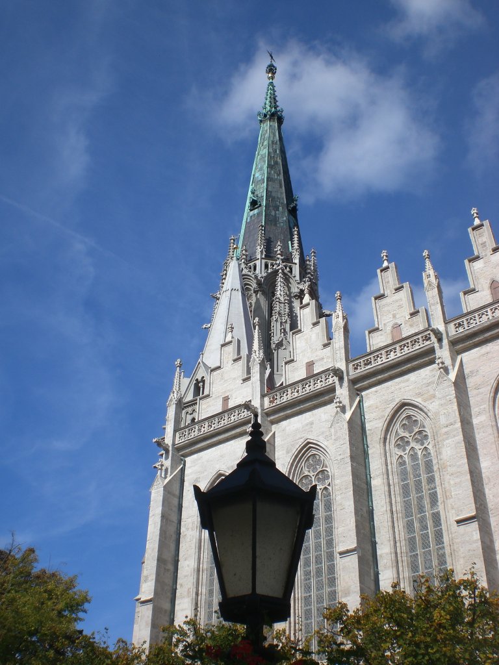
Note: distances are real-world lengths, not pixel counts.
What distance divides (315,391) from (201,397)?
5.82m

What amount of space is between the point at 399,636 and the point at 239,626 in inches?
183

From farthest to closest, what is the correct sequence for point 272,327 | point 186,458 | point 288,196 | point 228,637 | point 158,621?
1. point 288,196
2. point 272,327
3. point 186,458
4. point 158,621
5. point 228,637

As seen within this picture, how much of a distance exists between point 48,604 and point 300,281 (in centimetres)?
3214

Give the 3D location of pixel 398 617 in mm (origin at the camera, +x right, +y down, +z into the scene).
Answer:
(2593, 4954, 12117)

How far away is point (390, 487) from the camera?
725 inches

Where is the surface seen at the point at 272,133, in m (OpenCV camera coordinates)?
(1.91, -16.53, 57.84)

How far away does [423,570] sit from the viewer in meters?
16.7

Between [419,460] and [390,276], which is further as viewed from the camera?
[390,276]

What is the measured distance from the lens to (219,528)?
12.8 ft

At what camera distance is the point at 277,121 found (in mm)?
59156

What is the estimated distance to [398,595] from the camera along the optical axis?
12609 millimetres

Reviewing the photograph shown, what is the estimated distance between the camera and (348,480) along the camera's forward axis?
1823cm

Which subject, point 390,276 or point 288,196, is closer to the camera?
point 390,276

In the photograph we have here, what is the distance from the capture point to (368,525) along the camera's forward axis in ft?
58.4

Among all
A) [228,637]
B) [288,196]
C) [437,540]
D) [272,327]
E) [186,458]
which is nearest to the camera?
[228,637]

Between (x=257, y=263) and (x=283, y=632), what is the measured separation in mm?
37107

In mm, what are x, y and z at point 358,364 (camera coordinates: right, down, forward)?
(3221, 952, 20625)

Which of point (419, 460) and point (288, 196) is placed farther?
point (288, 196)

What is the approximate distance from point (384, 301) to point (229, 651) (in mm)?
18899

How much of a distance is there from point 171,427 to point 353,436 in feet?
25.1

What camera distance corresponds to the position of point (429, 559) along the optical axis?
1677 cm

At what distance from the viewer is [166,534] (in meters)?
21.8
